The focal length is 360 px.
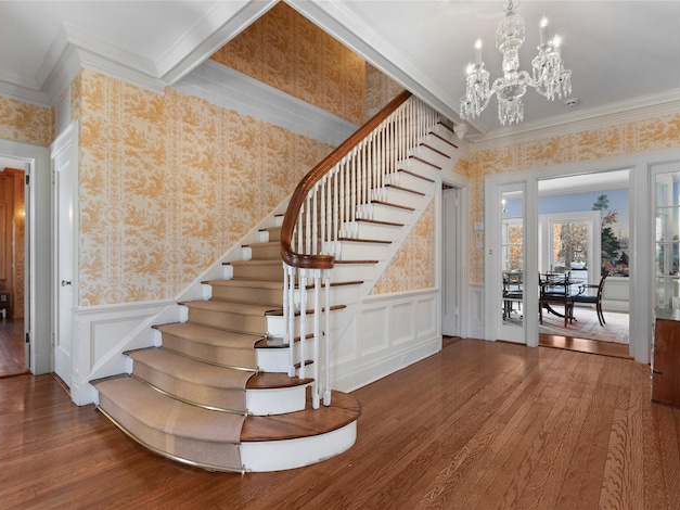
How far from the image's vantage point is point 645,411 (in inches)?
109

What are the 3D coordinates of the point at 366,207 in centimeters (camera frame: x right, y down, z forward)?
(26, -47, 358)

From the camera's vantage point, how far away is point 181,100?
11.6ft

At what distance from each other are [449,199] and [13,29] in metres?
5.12

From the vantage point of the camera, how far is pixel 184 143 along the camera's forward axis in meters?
3.55

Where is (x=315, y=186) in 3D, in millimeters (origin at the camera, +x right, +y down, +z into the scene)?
(-207, -571, 2962)

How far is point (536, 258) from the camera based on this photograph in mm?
4841

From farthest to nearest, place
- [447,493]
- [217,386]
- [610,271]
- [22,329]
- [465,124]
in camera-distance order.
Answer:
1. [610,271]
2. [22,329]
3. [465,124]
4. [217,386]
5. [447,493]

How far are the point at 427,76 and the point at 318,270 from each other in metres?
2.54

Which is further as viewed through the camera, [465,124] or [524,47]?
[465,124]

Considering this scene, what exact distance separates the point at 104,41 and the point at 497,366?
4836mm

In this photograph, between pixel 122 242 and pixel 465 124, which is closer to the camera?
pixel 122 242

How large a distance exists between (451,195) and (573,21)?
9.30ft

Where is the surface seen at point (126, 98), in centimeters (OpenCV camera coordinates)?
(-190, -139, 316)

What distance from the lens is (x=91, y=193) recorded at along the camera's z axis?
9.73ft

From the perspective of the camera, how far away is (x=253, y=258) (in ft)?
13.4

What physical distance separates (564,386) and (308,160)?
3895 mm

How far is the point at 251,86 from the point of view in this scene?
3.99 metres

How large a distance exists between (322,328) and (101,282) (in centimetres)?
191

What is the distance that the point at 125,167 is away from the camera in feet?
10.3

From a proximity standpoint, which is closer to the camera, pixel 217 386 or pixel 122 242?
pixel 217 386

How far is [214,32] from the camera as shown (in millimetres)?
2662

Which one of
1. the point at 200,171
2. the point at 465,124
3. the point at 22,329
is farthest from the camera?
the point at 22,329
